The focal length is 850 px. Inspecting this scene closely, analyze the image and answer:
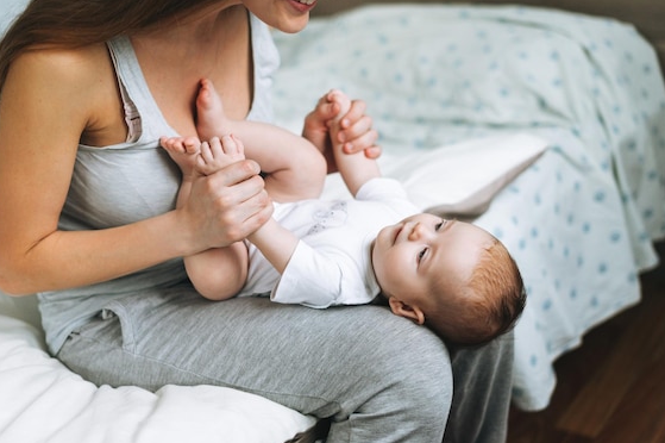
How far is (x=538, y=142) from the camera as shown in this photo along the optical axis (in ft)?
6.15

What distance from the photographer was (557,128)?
204 centimetres

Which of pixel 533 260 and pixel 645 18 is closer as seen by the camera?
pixel 533 260

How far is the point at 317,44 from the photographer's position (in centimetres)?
253

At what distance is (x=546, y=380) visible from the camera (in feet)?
5.27

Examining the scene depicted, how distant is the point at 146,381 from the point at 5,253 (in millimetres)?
265

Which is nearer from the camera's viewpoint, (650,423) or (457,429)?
(457,429)

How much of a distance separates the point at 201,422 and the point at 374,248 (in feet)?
1.21

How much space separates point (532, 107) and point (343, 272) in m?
1.06

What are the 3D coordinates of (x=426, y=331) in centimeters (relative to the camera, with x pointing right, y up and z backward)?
(13, -15, -118)

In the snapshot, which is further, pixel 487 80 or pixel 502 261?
pixel 487 80

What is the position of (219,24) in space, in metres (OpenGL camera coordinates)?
(-0.17, 0.30, -1.31)

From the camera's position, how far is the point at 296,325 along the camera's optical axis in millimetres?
1188

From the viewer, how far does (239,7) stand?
1.35 meters

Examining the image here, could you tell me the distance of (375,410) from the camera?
3.63 ft

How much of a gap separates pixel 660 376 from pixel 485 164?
68cm

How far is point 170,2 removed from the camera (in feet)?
3.53

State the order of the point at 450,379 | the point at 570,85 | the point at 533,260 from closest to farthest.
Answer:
1. the point at 450,379
2. the point at 533,260
3. the point at 570,85

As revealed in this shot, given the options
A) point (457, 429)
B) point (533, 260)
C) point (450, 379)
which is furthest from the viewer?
point (533, 260)

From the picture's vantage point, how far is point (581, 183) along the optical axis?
1.93 m

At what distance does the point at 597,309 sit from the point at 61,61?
4.41 feet

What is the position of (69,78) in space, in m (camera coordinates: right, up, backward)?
(-0.34, 0.18, -1.10)

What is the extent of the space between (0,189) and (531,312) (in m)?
0.98
